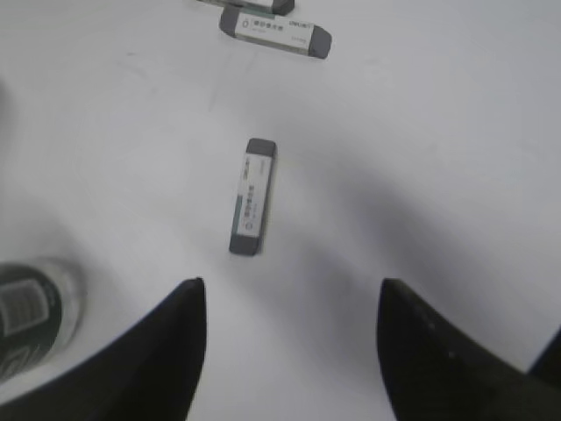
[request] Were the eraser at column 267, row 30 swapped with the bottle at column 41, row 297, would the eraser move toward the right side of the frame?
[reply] No
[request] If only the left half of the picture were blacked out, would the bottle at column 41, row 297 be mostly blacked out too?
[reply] Yes
